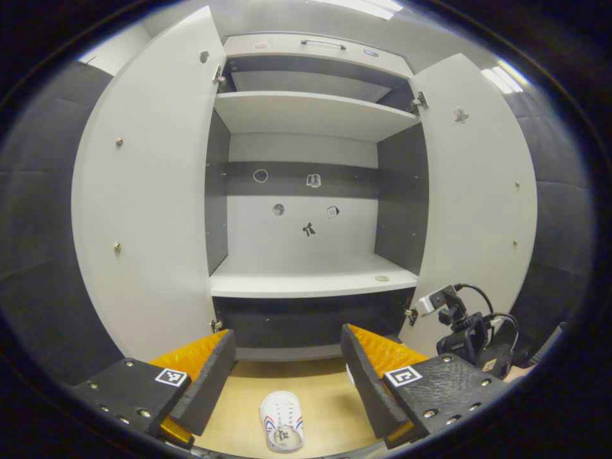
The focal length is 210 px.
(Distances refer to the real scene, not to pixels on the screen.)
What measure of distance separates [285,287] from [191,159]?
33.5cm

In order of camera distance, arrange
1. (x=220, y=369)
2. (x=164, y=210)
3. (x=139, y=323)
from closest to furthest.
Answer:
(x=220, y=369)
(x=139, y=323)
(x=164, y=210)

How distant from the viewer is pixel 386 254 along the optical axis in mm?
643

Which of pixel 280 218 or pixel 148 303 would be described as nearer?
pixel 148 303

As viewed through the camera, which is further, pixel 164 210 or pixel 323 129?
pixel 323 129

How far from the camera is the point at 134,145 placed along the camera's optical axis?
130 millimetres

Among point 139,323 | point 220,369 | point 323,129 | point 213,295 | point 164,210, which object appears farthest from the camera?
point 323,129

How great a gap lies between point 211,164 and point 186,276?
1.053ft

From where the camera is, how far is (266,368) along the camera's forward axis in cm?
47.0

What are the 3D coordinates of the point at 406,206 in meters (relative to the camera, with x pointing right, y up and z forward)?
(0.292, 0.074, 0.535)

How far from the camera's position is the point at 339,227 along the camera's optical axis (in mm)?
716

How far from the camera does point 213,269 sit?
1.578 ft

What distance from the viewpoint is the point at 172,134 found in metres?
0.205

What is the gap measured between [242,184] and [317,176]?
0.254 metres

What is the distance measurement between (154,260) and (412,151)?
24.94 inches

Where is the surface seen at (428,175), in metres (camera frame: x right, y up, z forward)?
(0.311, 0.152, 0.428)

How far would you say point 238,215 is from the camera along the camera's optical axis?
66.3 centimetres

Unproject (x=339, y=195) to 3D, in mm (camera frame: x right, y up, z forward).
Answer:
(117, 134, 692)

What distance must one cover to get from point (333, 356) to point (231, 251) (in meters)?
0.513

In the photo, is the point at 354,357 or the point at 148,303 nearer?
the point at 354,357

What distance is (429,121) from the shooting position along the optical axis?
0.376 metres

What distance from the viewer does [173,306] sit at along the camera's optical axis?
21.7 cm

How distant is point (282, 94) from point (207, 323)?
0.592 metres
